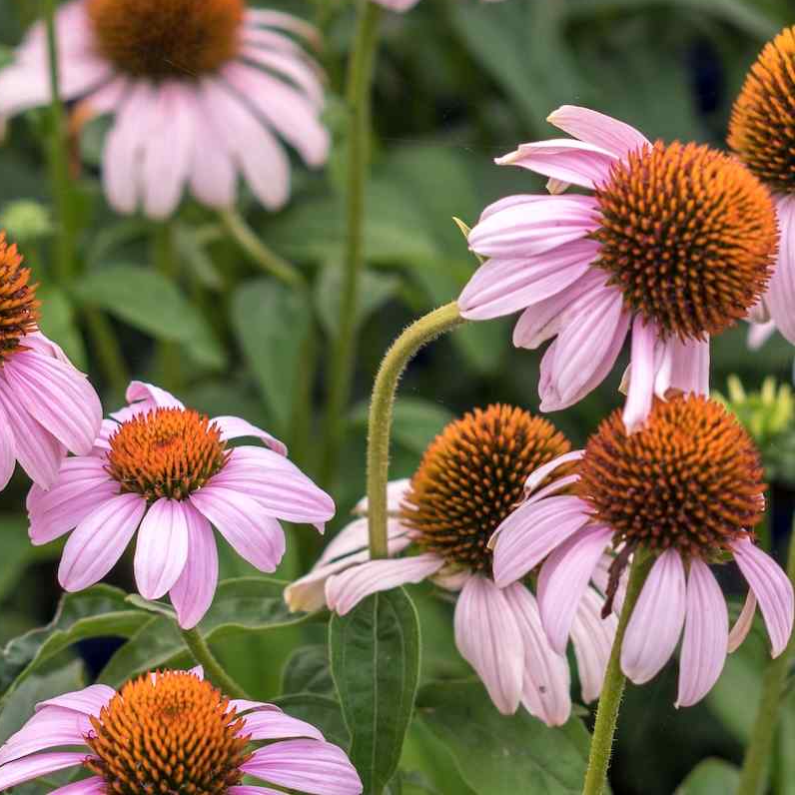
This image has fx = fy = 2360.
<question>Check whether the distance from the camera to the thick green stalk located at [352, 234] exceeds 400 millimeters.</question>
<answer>Yes</answer>
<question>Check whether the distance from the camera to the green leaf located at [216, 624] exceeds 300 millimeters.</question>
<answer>Yes</answer>
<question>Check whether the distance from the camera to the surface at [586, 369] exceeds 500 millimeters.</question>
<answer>No</answer>
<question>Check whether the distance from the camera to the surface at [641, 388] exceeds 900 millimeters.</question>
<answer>No</answer>
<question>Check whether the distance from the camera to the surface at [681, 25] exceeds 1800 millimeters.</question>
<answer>No</answer>
